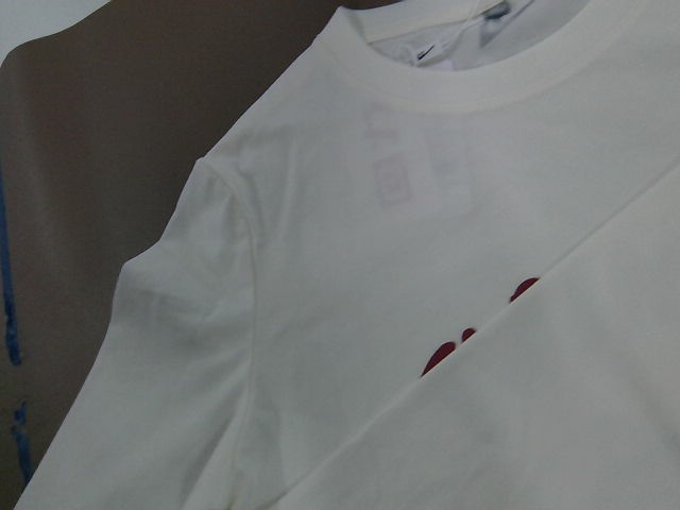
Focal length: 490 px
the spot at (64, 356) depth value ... 34.4 centimetres
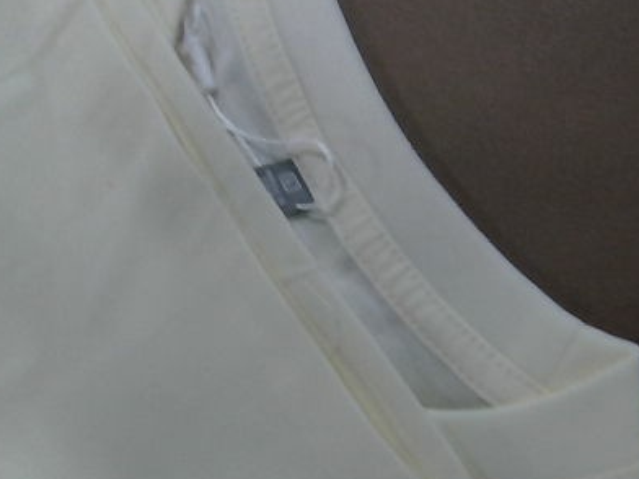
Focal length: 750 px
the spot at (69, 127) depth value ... 23.0 centimetres
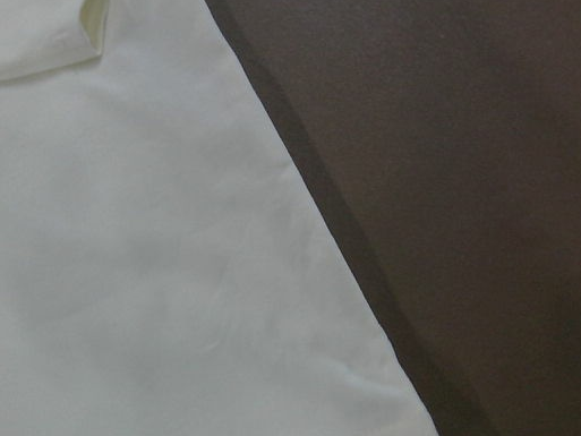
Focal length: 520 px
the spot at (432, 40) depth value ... 20.8 centimetres
